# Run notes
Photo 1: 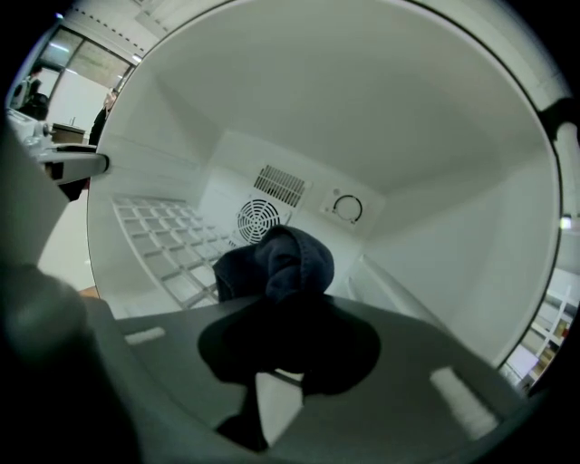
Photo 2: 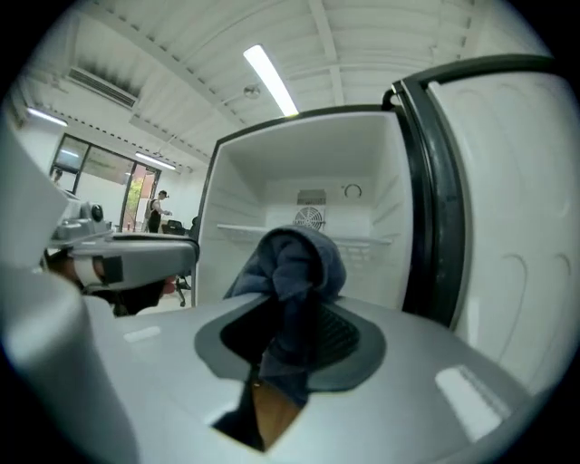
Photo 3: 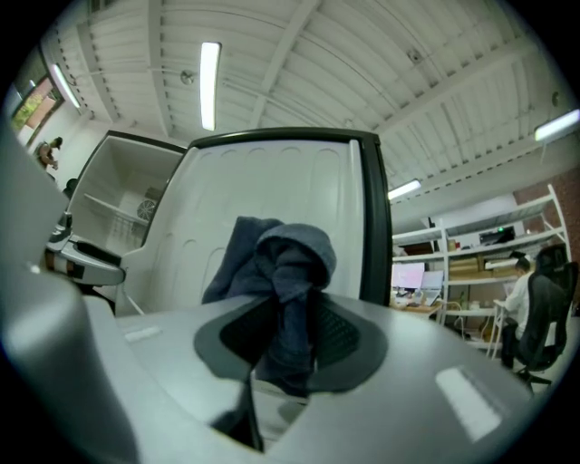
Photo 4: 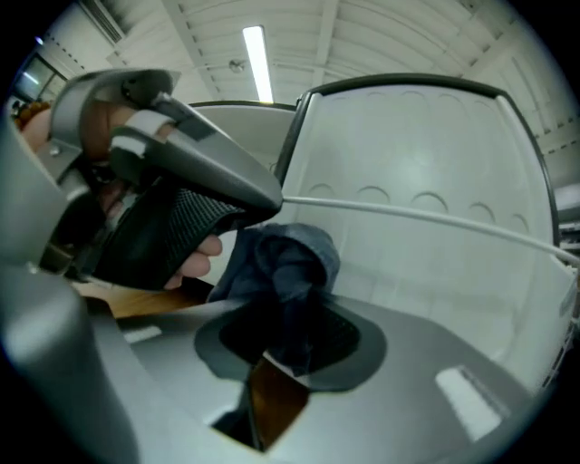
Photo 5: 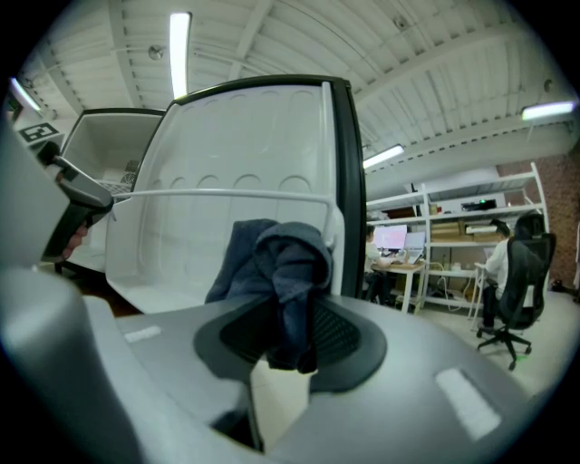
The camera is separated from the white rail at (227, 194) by 166 mm.
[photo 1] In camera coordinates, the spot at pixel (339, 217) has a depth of 212 mm.
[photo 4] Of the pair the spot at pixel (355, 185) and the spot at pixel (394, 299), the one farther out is the spot at pixel (355, 185).
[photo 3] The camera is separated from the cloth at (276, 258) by 97 mm.
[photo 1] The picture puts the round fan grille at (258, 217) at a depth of 233 mm.
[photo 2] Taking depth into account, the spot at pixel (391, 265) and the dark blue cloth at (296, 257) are 158 mm apart.
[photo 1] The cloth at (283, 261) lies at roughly 100 mm from the camera.
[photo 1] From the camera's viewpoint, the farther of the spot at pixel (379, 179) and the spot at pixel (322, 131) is the spot at pixel (379, 179).
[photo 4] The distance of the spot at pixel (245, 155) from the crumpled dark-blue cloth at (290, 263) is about 79 mm.
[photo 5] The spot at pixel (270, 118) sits 177 mm from the camera.
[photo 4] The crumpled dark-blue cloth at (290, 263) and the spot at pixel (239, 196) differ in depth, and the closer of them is the spot at pixel (239, 196).
